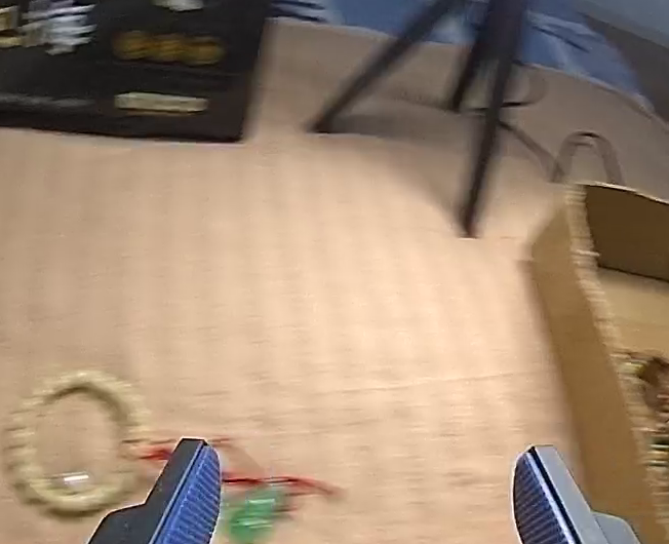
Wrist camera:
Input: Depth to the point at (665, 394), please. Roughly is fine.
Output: 32 centimeters.
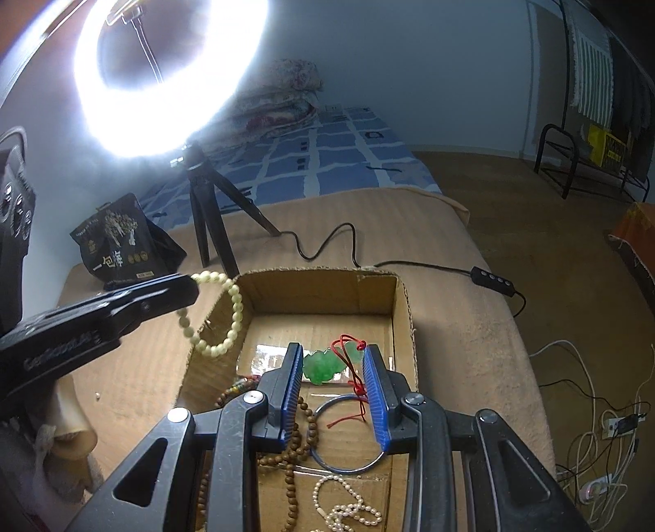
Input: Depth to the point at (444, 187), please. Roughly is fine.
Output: 107 centimeters.
